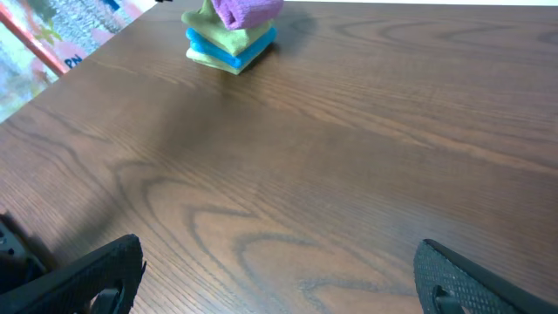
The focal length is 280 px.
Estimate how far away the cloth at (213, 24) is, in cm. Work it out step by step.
True size ≈ 15.5 cm
Opposite edges: (182, 14), (256, 39)
Size in the image = √((256 - 182)² + (39 - 14)²) = 78 px
Depth = focal length · true size / size in the image = 280 · 15.5 / 78 = 55.6 cm
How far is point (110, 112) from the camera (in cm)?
62.2
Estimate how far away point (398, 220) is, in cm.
32.2
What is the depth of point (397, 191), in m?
0.342
